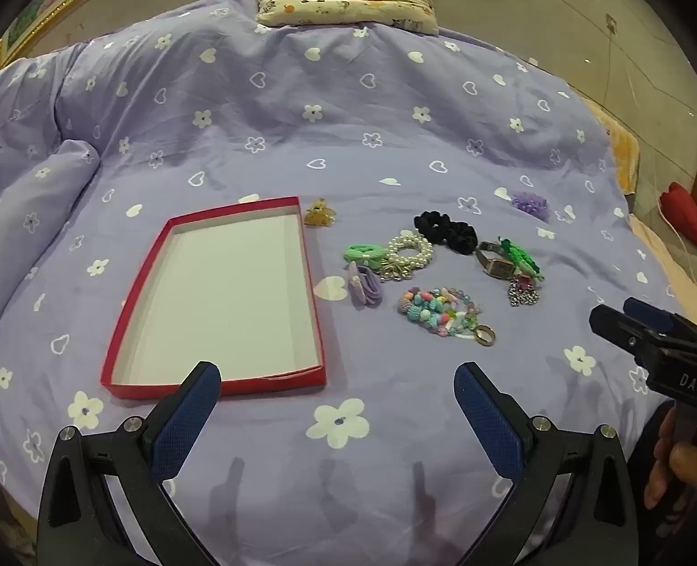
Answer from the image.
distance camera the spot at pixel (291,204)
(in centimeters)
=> I'd estimate 39.7 centimeters.
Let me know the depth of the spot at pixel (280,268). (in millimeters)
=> The spot at pixel (280,268) sits about 318 millimeters away.
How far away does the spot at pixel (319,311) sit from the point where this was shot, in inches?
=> About 10.5 inches from the camera.
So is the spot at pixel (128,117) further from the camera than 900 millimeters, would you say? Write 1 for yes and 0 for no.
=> 0
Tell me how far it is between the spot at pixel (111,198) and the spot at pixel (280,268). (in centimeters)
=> I'd say 48.7 centimeters.
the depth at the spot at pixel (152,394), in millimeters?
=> Maybe 177 millimeters.
